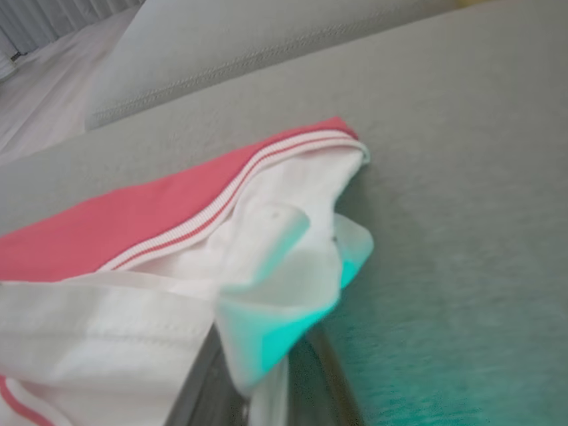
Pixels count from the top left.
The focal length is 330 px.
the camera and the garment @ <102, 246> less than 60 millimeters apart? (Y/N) N
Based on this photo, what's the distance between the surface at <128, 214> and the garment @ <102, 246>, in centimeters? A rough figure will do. 2 centimeters
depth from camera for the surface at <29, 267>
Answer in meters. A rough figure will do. 0.15 meters
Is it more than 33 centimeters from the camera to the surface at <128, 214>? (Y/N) N
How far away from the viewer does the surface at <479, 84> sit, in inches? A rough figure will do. 7 inches
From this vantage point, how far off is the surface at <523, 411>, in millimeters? 82 millimeters
